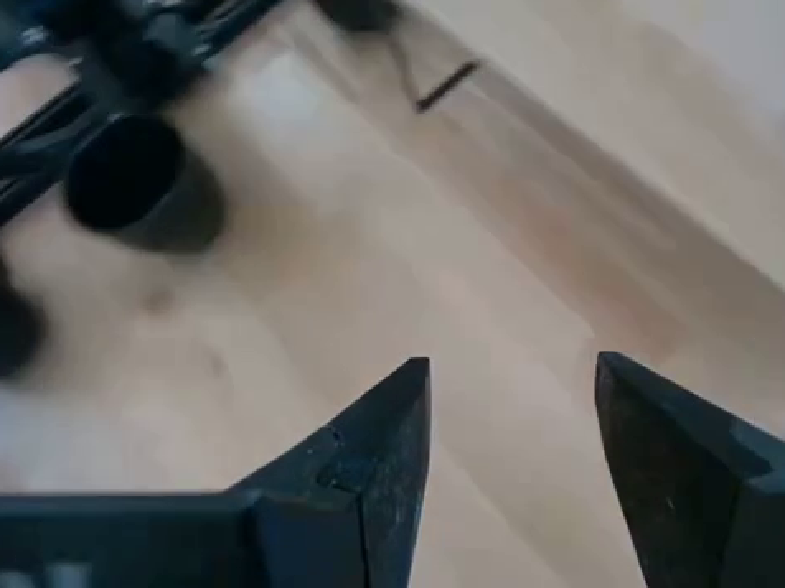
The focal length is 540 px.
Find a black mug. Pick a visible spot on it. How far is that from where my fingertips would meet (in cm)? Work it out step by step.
Where the fingertips would meet: pixel (517, 383), depth ~ 10.9 cm
Black mug: pixel (126, 203), depth ~ 46.1 cm
Forward = object depth - fingertip depth = 46.1 - 10.9 = 35.2 cm
Right of the fingertips ~ -30.5 cm
Down from the fingertips ~ -9.6 cm
Distance = sqrt(forward**2 + right**2 + down**2) = sqrt(35.2**2 + (-30.5)**2 + (-9.6)**2) = 47.6 cm
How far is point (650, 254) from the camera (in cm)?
41.2
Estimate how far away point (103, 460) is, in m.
0.431
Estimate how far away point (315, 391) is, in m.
0.421
